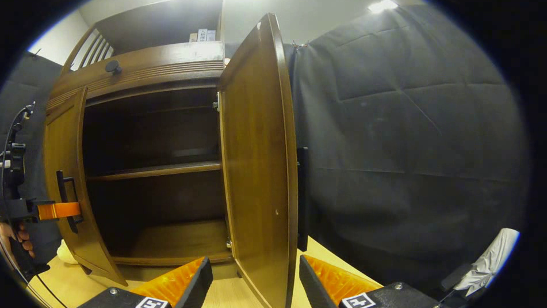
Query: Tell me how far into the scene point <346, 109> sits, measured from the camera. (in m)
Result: Somewhere near 0.834 m.
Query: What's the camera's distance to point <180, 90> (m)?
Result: The camera is 0.375 m from point <180, 90>.
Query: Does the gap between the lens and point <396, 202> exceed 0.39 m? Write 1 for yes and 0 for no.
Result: 1
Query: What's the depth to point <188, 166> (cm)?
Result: Around 37.7 cm.
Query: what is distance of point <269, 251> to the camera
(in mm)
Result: Somewhere near 204 mm.
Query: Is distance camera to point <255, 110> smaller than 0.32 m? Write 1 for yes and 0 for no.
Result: 1
